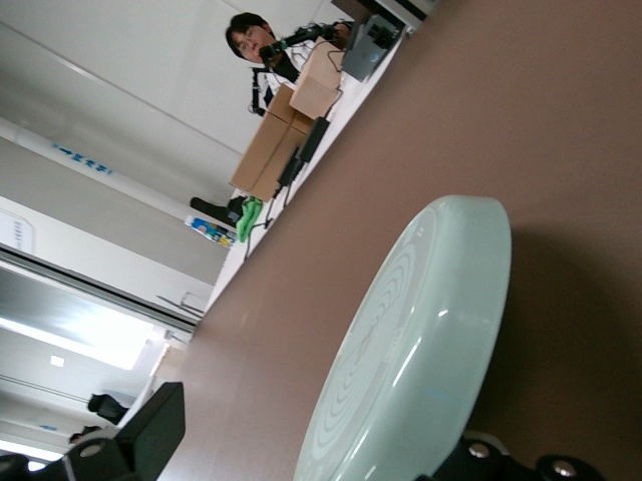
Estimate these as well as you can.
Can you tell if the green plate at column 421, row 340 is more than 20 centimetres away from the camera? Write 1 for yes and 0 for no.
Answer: 0
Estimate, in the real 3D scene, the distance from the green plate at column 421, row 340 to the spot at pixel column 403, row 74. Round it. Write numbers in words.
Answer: forty-nine centimetres
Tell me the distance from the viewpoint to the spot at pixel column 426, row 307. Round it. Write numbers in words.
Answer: twelve centimetres
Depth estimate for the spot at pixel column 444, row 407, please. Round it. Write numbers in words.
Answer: eleven centimetres
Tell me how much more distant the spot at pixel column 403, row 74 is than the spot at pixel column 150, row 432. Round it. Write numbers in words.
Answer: forty centimetres
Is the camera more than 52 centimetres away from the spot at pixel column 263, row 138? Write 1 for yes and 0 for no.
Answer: 1
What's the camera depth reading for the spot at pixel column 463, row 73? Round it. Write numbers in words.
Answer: thirty-five centimetres
